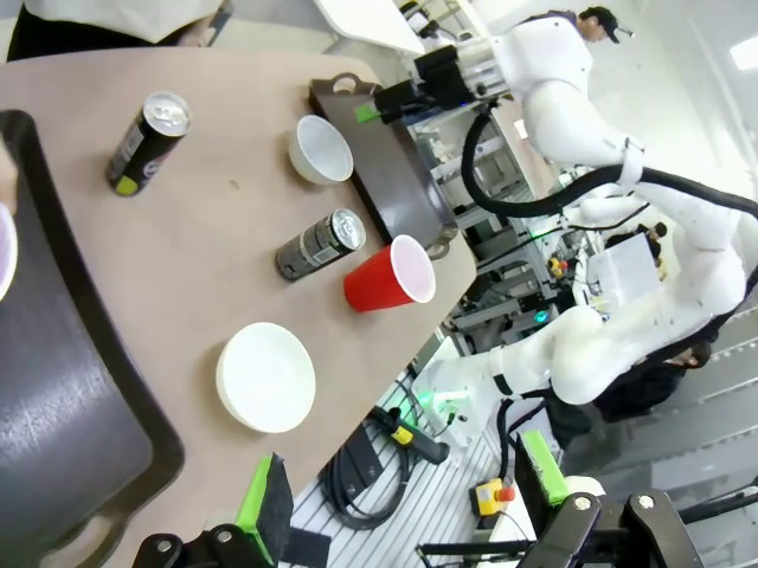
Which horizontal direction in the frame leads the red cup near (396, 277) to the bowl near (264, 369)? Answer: left
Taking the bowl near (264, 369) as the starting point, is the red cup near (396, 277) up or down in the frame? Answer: up
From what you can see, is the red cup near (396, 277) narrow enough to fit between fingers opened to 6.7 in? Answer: Yes
